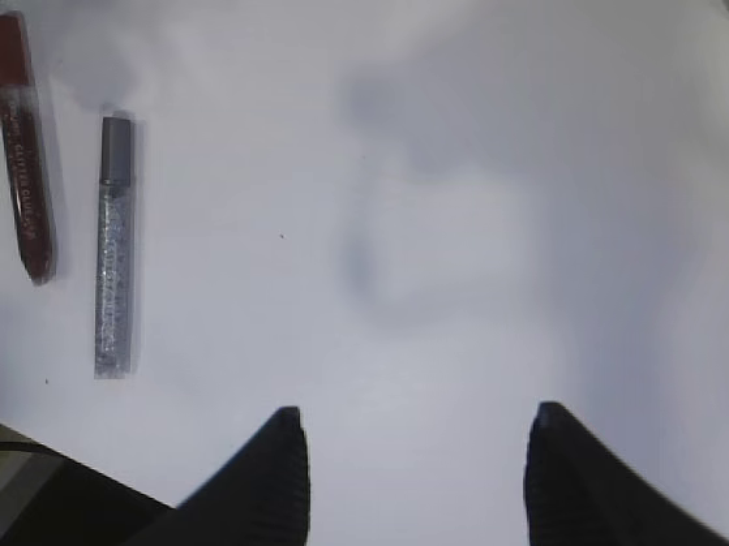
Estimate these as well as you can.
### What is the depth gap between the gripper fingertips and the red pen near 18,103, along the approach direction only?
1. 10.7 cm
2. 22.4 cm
2

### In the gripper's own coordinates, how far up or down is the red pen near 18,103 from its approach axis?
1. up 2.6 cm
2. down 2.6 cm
1

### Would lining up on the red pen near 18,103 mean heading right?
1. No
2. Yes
1

